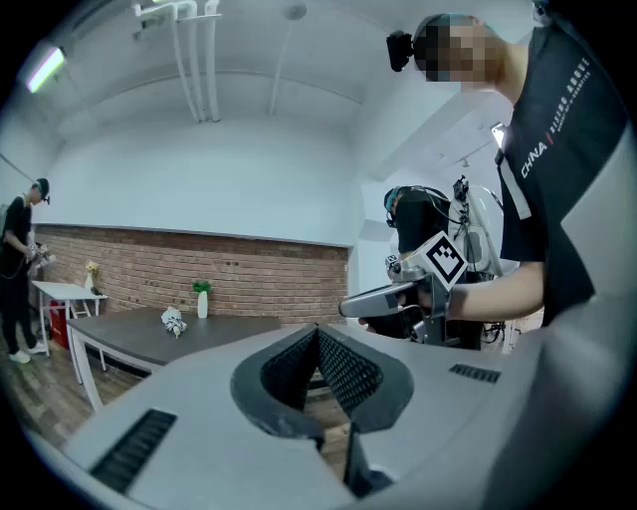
Prompt: Pixel <449, 262> and pixel <374, 205>: which of them is farther from the lens?
Response: pixel <374, 205>

Prompt: Checking: how far is pixel <440, 254> from my camera right now in m? Digits only.
Response: 0.17

Prompt: Kindly provide the distance between pixel <449, 262> and pixel <354, 174>. [m] Digits only.
Response: 1.77

